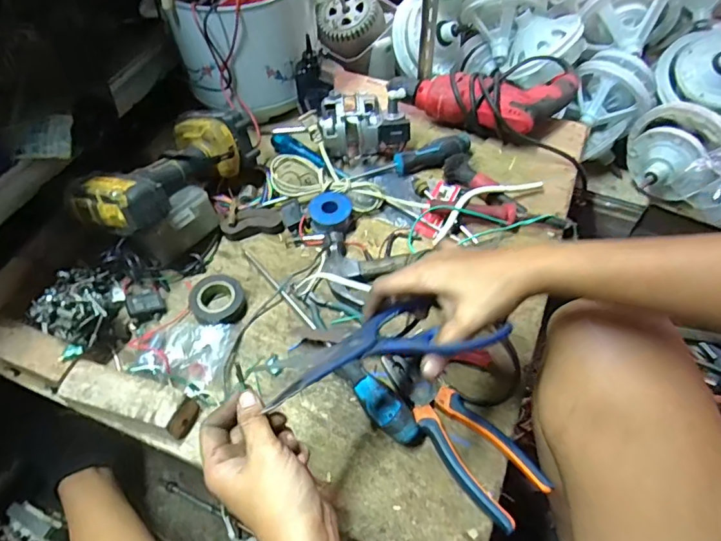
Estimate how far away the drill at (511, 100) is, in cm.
73.7
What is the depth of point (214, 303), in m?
0.556
